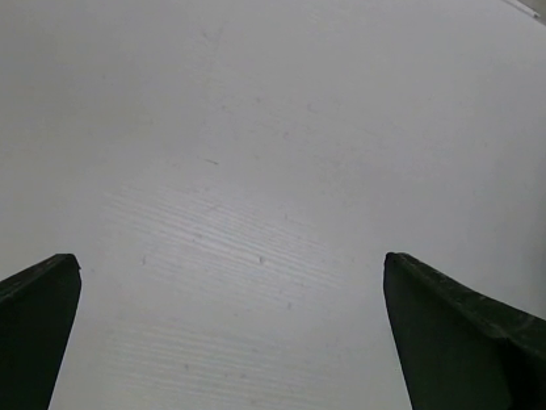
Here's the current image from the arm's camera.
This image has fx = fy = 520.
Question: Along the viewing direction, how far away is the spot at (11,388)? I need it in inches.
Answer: That's 4.2 inches.

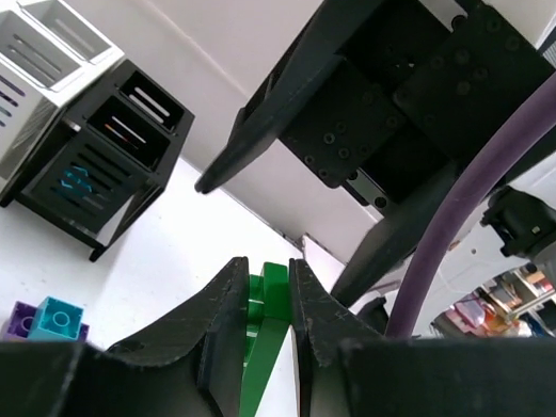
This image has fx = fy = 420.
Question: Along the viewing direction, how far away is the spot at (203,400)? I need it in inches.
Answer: That's 2.6 inches.

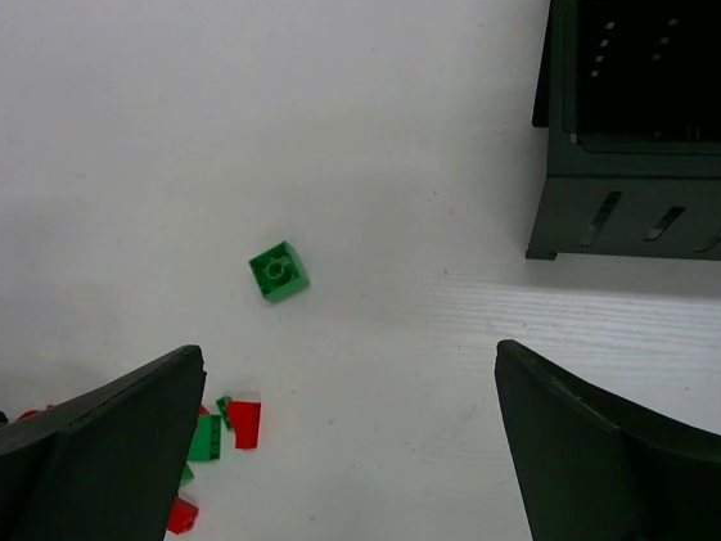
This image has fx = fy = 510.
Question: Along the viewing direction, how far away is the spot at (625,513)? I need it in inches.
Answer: That's 2.9 inches.

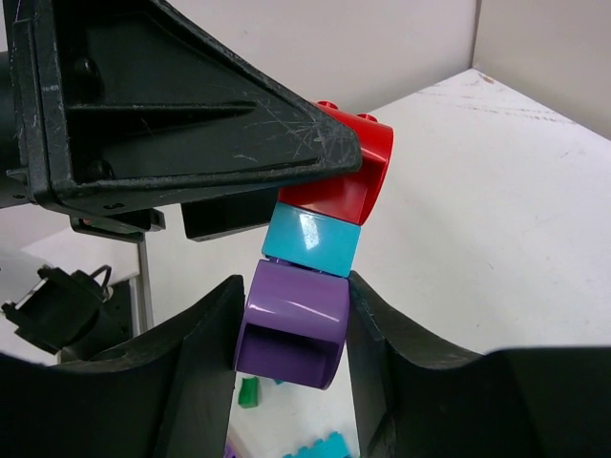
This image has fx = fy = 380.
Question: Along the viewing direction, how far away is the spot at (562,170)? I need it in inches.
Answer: That's 20.5 inches.

